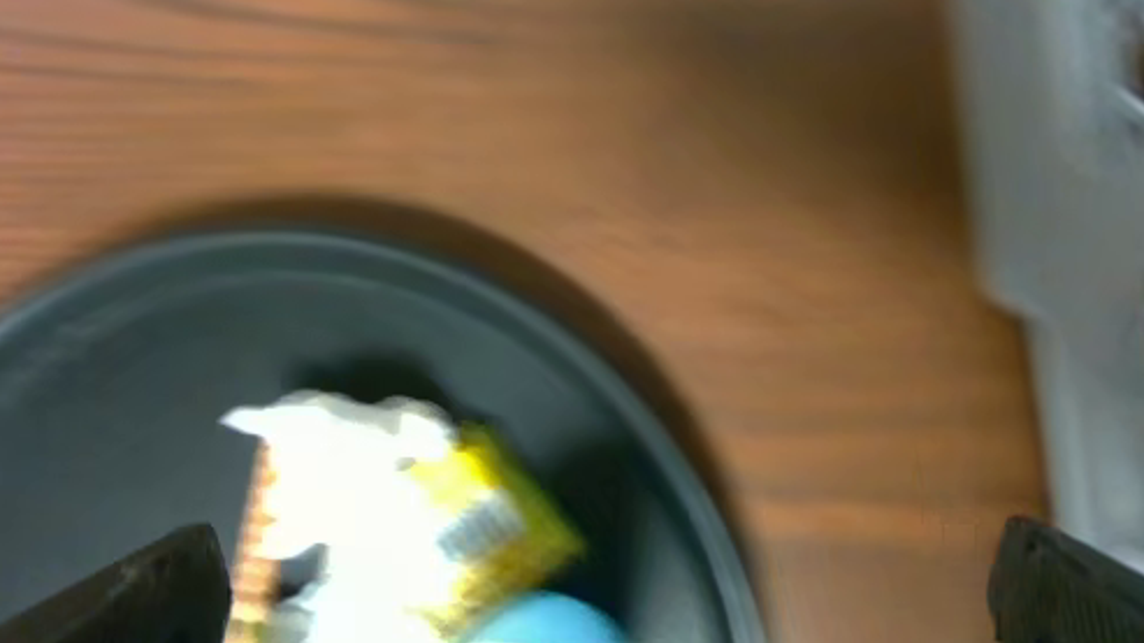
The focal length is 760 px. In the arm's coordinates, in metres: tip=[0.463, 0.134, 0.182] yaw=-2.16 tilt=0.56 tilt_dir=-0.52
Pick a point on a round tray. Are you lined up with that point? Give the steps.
Round tray: pixel (54, 451)
Where the gripper would land: (633, 471)
Offset right in the picture ≈ -0.223 m
Offset up in the picture ≈ 0.005 m
Picture right, in the arm's axes = (cos(yaw), sin(yaw)) = (cos(-2.16), sin(-2.16)) = (-0.556, -0.831)
Picture up, in the arm's axes = (-sin(yaw), cos(yaw)) = (0.831, -0.556)
Move = offset right × picture right + offset up × picture up = -0.223 × (-0.556, -0.831) + 0.005 × (0.831, -0.556) = (0.128, 0.183) m
Goal = tip + move = (0.463, 0.134) + (0.128, 0.183) = (0.591, 0.317) m
Distance to move = √(0.128² + 0.183²) = 0.223 m
Lined up (within 0.02 m)? 0.223 ≥ 0.02, so no
